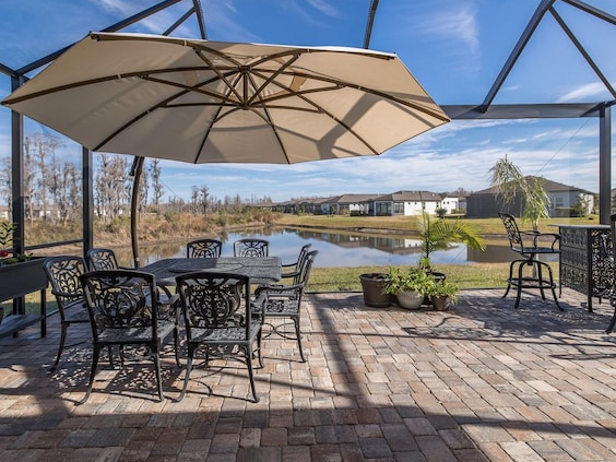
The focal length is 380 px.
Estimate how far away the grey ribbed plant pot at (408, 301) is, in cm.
474.6
